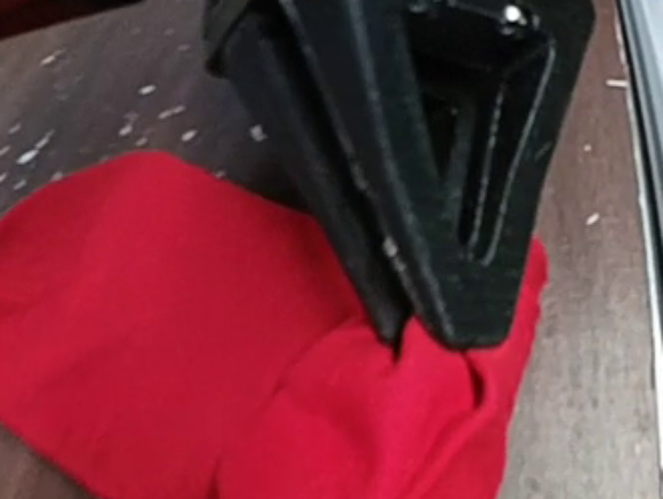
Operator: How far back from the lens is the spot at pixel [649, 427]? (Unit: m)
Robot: 0.13 m
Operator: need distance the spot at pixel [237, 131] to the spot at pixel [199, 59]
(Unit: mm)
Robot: 40 mm
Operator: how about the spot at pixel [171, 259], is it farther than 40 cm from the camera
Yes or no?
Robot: no
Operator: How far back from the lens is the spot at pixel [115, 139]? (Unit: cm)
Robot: 20 cm
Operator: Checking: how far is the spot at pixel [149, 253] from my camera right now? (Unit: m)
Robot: 0.16 m
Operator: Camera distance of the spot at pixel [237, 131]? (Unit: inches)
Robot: 8 in
